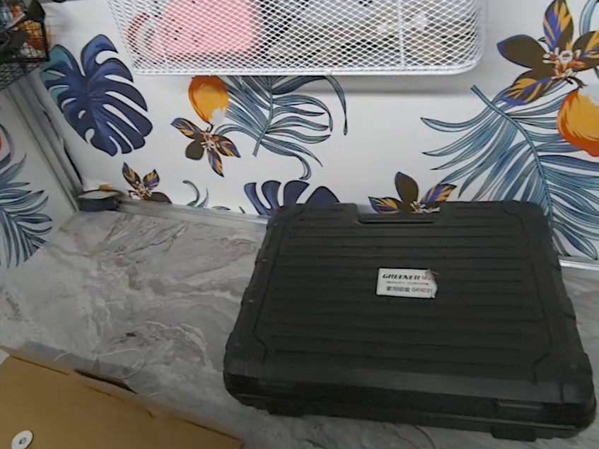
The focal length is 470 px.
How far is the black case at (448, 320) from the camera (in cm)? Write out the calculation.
True size ≈ 36.4 cm
Opposite edges: (237, 320), (574, 320)
Size in pixels = 574 − 237 = 337 px
Distance from the camera = focal length × true size / size in pixels = 470 × 36.4 / 337 = 50.8 cm
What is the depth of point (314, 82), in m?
0.654
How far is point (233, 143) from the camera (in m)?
0.782
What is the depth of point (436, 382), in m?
0.465
